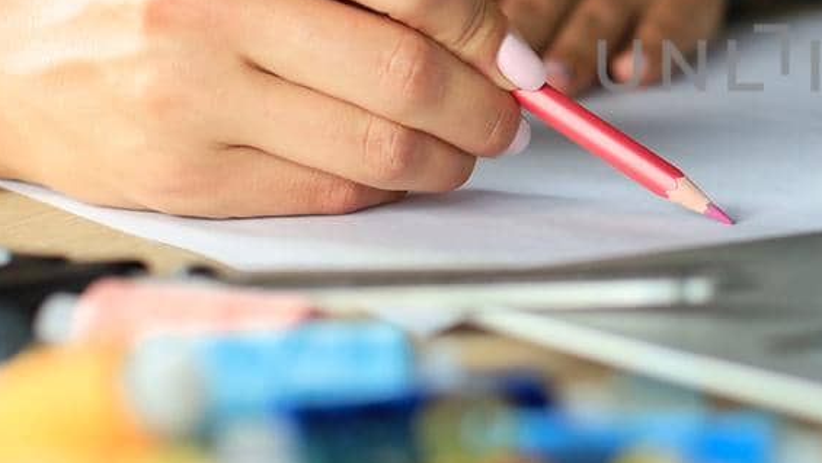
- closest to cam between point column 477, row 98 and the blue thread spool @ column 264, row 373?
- the blue thread spool @ column 264, row 373
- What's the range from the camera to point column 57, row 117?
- 91.2 centimeters
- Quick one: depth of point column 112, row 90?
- 89.8 centimeters
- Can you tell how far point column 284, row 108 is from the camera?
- 89.3 centimeters
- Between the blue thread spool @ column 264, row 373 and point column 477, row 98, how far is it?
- 27.3 centimeters
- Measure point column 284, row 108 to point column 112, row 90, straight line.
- 4.5 centimeters
